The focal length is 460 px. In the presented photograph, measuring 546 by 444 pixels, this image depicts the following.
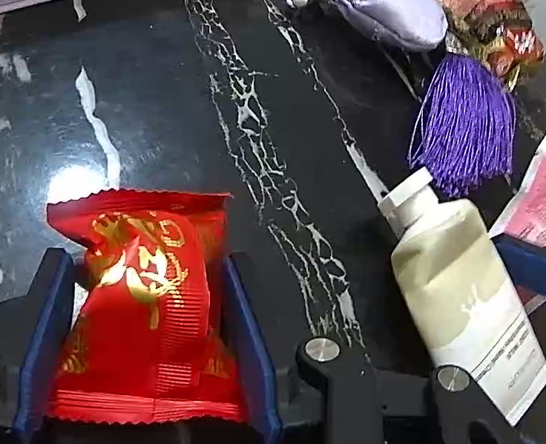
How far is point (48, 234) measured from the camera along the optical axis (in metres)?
0.12

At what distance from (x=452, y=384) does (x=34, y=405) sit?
0.08 m

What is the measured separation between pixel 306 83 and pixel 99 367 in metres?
0.15

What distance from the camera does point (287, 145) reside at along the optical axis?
0.17m

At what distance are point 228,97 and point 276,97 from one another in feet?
0.07

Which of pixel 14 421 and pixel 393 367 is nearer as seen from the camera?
pixel 14 421

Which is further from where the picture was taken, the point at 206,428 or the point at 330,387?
the point at 206,428

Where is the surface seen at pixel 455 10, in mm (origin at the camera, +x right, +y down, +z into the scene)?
(111, -110, 225)

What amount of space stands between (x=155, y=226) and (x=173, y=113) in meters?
0.07

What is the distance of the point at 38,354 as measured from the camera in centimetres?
7.5

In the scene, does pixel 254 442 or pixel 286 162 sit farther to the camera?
pixel 286 162

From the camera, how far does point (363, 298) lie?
0.495 feet

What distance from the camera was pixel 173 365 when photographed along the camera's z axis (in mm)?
98

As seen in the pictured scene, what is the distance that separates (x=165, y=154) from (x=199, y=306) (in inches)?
2.83

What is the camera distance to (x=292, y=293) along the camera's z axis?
5.65 inches

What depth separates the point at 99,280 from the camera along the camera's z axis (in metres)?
0.10

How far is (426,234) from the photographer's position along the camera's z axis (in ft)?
0.45

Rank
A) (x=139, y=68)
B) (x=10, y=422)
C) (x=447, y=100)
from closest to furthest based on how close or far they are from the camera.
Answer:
(x=10, y=422), (x=139, y=68), (x=447, y=100)

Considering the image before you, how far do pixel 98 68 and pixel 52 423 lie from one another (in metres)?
0.13

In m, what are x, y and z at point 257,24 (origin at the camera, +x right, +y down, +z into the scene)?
(-0.004, -0.094, 0.205)

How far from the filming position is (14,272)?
0.379ft

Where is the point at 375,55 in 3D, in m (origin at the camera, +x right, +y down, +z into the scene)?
(0.056, -0.082, 0.222)

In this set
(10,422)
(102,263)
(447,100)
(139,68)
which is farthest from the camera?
(447,100)
